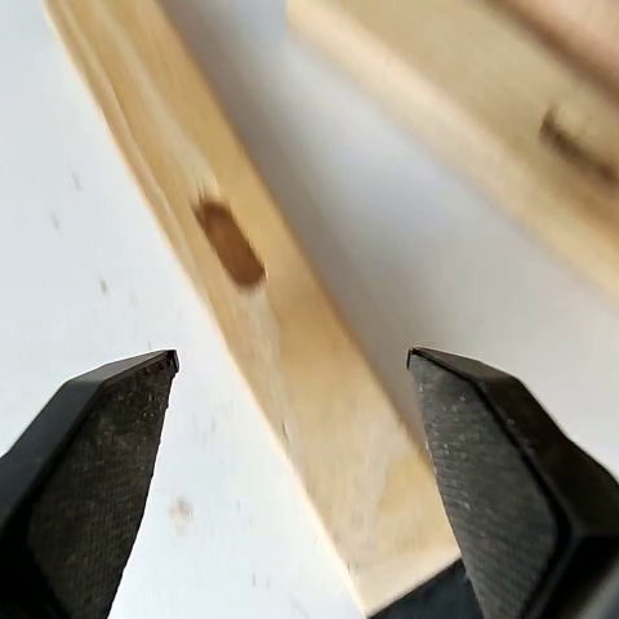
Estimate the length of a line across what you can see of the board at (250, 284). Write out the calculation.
Actual size ≈ 3.5 cm
Edge pixels: (209, 306), (303, 257)
Apparent size = √((303 − 209)² + (306 − 257)²) = 106 px
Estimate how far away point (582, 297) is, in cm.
14.1
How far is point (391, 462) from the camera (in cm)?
11.6
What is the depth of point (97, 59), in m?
0.151
